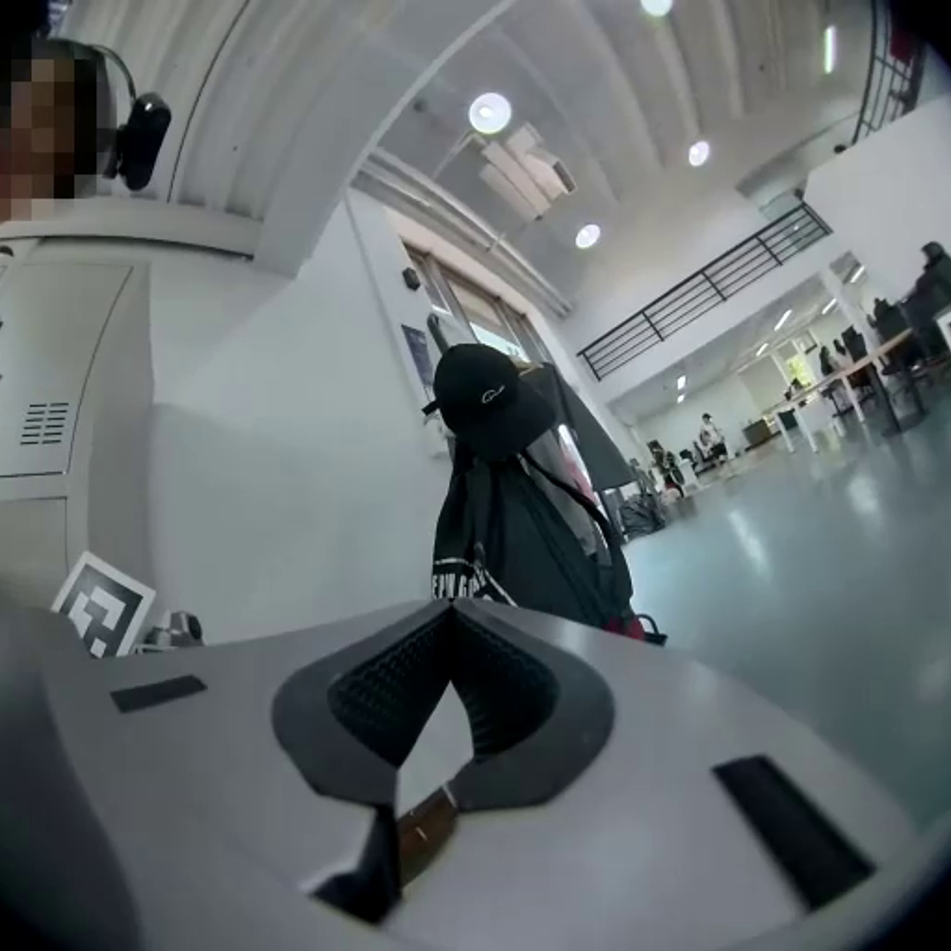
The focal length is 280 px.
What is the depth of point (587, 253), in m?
4.883
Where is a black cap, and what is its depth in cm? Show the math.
Pixel: (495, 415)
Endpoints: (439, 362), (534, 440)
Apparent size = sqrt((534 - 439)^2 + (440 - 362)^2) = 123 px
True size ≈ 22.0 cm
Distance = focal length * true size / apparent size = 280 * 22.0 / 123 = 50.1 cm
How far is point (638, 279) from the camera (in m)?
4.560
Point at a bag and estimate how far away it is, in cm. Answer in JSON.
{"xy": [504, 543], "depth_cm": 40.5}
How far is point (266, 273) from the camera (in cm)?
105.8
